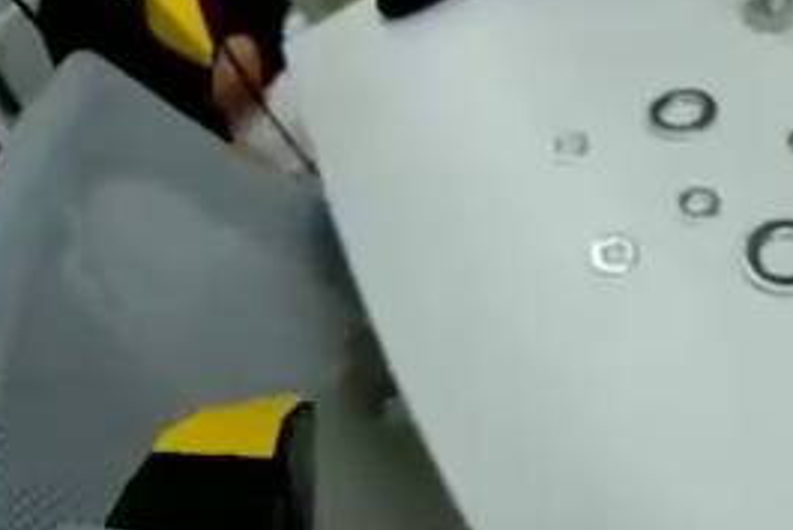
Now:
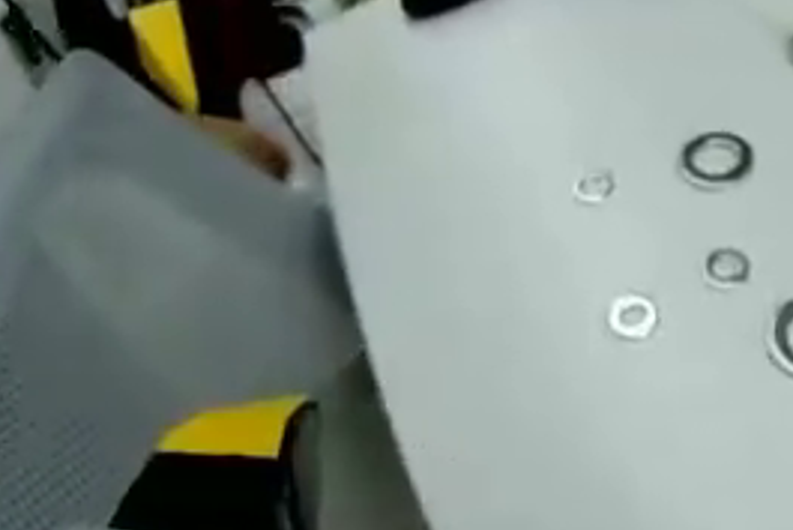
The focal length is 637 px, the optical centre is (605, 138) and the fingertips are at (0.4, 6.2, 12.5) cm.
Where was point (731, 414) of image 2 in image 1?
[712, 333]
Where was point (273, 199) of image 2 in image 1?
[269, 191]
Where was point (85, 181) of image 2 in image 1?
[86, 183]
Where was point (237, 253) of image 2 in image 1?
[235, 246]
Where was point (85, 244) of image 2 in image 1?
[87, 247]
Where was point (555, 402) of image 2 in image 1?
[546, 338]
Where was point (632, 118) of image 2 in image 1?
[600, 86]
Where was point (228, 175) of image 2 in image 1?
[225, 168]
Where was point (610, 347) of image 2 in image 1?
[593, 283]
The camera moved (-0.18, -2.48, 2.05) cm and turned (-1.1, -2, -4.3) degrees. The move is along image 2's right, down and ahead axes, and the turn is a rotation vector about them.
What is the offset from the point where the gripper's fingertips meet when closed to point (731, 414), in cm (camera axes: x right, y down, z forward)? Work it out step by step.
Same point in image 1: (712, 333)
Lens distortion: too large to triangulate
Estimated depth ≈ 19.9 cm
Right of the camera ≈ 4.3 cm
Down from the camera ≈ 9.4 cm
From the fingertips = (right, down, depth) − fingertips = (4.3, 9.4, 19.9) − (0.4, 6.2, 12.5) = (3.9, 3.2, 7.4) cm
Would closing now pinch that exact spot? no
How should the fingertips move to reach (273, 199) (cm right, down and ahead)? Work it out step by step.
Same point in image 1: (269, 191)
Lens distortion: too large to triangulate
Estimated depth ≈ 30.1 cm
Right of the camera ≈ -17.4 cm
Down from the camera ≈ 3.2 cm
From the fingertips = (right, down, depth) − fingertips = (-17.4, 3.2, 30.1) − (0.4, 6.2, 12.5) = (-17.8, -3.0, 17.6) cm
Would closing now pinch that exact spot? no
